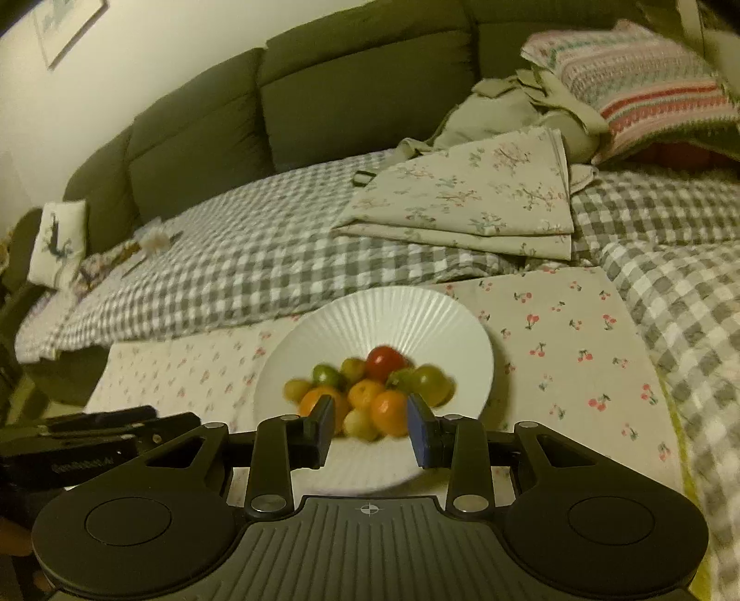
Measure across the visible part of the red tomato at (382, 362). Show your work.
Actual size ≈ 3.2 cm
Edge pixels: (367, 375), (396, 351)
Size in pixels = sqrt((396 - 367)^2 + (375 - 351)^2) = 38 px
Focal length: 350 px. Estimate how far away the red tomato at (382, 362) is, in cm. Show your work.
Depth = focal length * actual size / size in pixels = 350 * 3.2 / 38 = 29.5 cm
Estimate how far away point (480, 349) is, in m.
0.26
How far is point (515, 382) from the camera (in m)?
0.27
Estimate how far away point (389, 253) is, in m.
0.40
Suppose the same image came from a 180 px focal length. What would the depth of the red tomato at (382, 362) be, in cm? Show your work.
Depth = focal length * actual size / size in pixels = 180 * 3.2 / 38 = 15.2 cm
